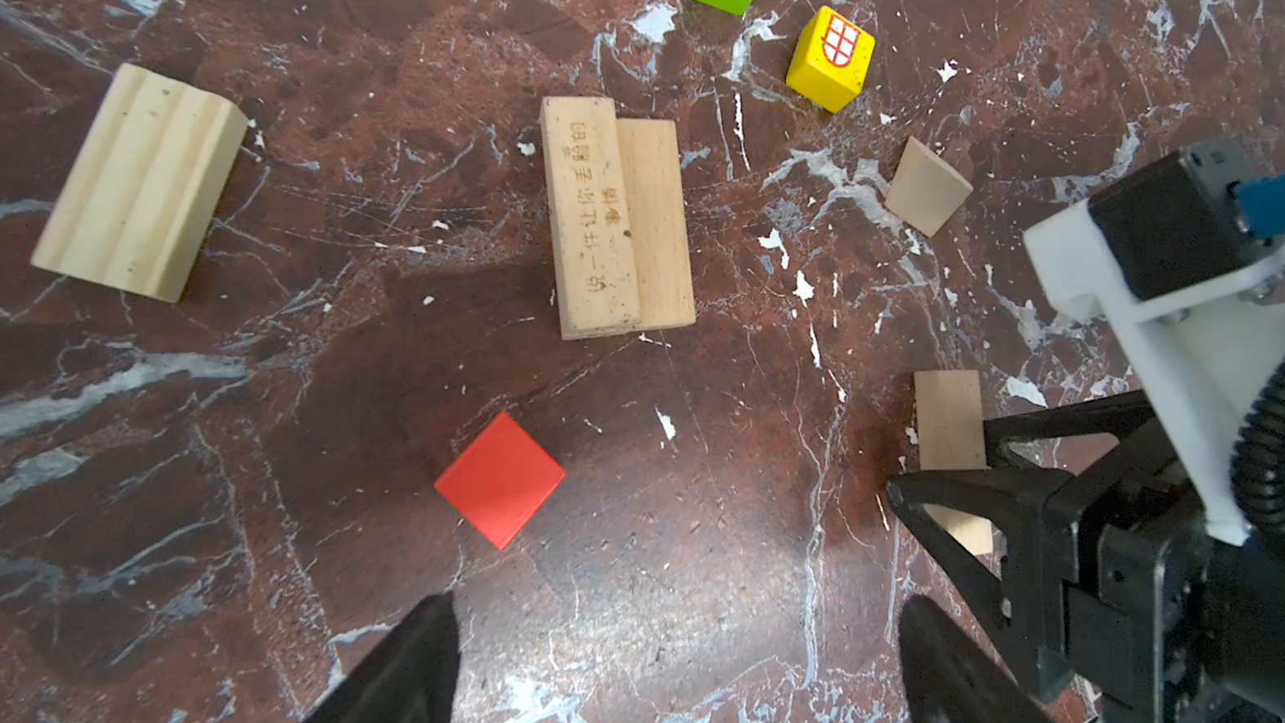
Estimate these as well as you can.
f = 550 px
[request] If a robot that mixes up left and right were told to grab the one on the left in this view, which of the yellow cube seen at [832, 57] or the red cube seen at [500, 479] would it grab?
[reply] the yellow cube
[request] Sweeping the ridged pale block seen at [139, 184] away from the yellow cube seen at [832, 57] means moving it which way in the image, left or right?
[reply] left
[request] Suppose the gripper picks items starting from the bottom of the frame and working up. Which of the red cube seen at [500, 479] or the yellow cube seen at [832, 57] does it pick first?
[reply] the red cube
[request] If a fog effect that thickens with distance were added to this image, which of the yellow cube seen at [832, 57] or the ridged pale block seen at [139, 184] would look more washed out?
[reply] the yellow cube
[request] Switching sharp focus from the ridged pale block seen at [139, 184] to the yellow cube seen at [832, 57], should the focus distance move farther or nearer?
[reply] farther
[request] With left and right reversed by mistake, which of the red cube seen at [500, 479] or the ridged pale block seen at [139, 184] would be picked as 'the one on the left'?
[reply] the red cube
